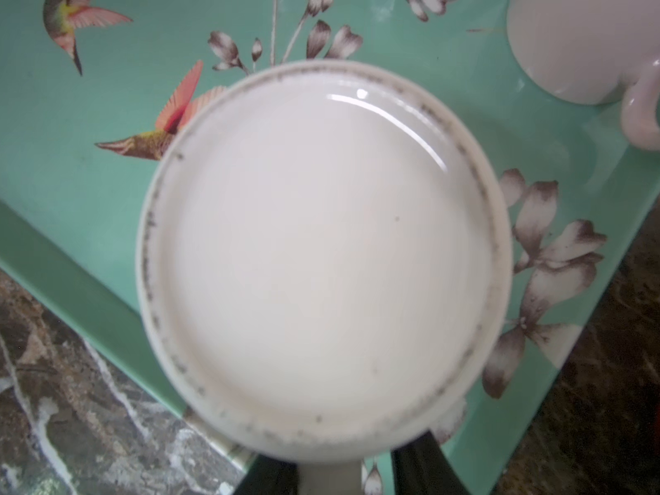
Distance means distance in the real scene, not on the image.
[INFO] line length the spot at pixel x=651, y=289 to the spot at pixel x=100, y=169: 28.4 centimetres.
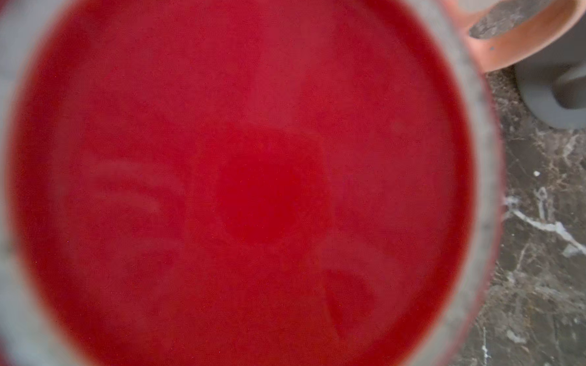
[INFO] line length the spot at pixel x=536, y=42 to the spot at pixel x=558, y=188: 11.4 centimetres.
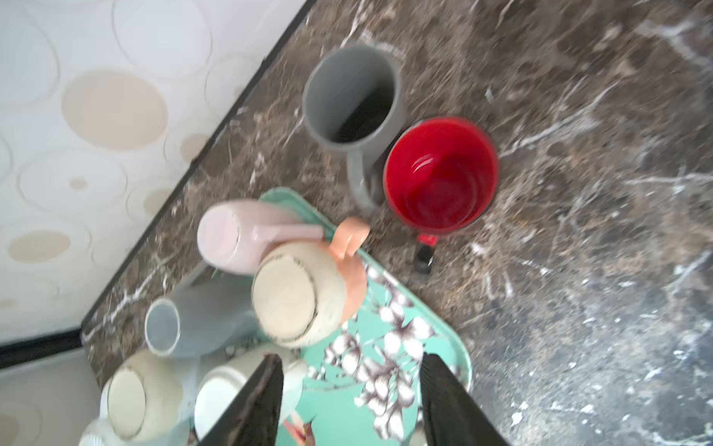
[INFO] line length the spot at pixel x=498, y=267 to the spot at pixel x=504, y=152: 10.8 centimetres.
